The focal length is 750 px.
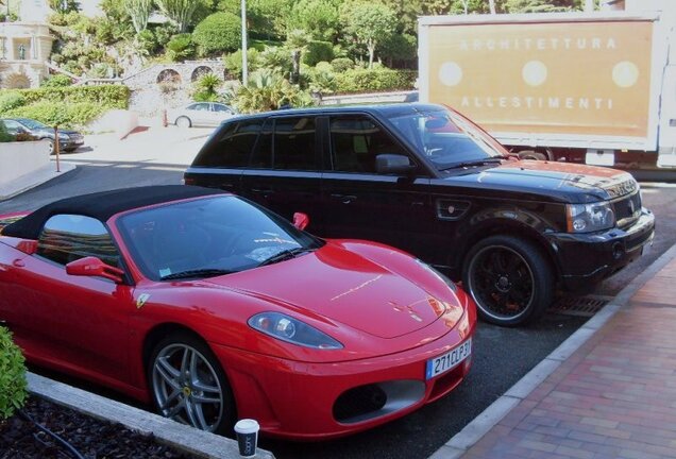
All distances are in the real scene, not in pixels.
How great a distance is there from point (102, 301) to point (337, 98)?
145 feet

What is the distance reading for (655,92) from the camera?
13.6 meters

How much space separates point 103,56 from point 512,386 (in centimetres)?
6174

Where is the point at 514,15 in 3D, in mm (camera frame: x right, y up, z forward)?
(3393, 4106, 14422)

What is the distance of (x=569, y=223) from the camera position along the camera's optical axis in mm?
5645

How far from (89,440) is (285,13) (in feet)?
236

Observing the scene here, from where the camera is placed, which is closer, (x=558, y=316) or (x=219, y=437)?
(x=219, y=437)

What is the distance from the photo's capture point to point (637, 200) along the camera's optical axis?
21.1 feet

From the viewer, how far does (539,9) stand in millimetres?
65500

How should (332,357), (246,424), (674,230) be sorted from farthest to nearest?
(674,230) → (332,357) → (246,424)

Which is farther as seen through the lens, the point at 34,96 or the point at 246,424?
the point at 34,96

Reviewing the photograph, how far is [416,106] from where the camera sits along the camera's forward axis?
22.9 ft

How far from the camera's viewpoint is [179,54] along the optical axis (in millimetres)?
58000

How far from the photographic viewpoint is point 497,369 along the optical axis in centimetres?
512

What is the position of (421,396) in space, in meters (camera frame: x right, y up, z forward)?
(0.44, -0.88, 3.95)

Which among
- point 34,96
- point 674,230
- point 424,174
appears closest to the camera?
point 424,174

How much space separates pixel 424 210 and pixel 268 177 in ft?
5.75

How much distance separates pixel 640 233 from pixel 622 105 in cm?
846

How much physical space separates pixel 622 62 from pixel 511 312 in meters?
9.22

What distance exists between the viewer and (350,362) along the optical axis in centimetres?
372

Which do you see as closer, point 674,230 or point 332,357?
point 332,357

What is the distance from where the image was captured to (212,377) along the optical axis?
13.0 feet

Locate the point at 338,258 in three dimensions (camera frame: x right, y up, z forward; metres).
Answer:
(0.00, -0.19, 4.91)
